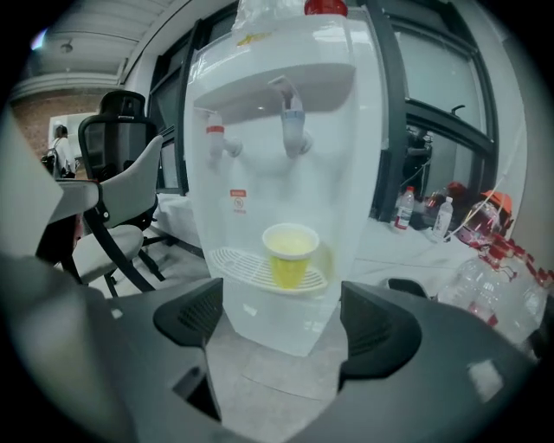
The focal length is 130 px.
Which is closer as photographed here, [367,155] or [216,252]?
[367,155]

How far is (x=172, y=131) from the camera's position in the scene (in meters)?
0.94

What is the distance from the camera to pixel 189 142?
0.18 m

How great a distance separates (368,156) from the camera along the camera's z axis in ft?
0.39

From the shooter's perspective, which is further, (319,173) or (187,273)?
(187,273)

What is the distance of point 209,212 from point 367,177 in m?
0.26

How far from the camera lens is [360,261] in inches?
20.66

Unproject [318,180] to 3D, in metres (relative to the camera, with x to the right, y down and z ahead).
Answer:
(0.055, -0.052, 0.171)

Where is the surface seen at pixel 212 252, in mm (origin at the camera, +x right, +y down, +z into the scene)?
(-143, 73, 263)

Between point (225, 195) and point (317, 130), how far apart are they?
18.5 cm

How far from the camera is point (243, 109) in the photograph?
6.39 inches

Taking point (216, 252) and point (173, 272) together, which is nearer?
point (216, 252)

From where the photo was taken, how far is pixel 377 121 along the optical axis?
0.10 metres

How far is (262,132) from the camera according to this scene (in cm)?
17.1

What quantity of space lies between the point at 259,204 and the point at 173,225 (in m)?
1.05

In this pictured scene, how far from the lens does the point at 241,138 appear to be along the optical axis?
18.4cm

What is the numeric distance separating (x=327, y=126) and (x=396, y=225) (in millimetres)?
649

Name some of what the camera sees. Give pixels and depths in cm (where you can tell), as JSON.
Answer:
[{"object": "tap", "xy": [294, 130], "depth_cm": 11.8}, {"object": "water dispenser", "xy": [286, 51]}]
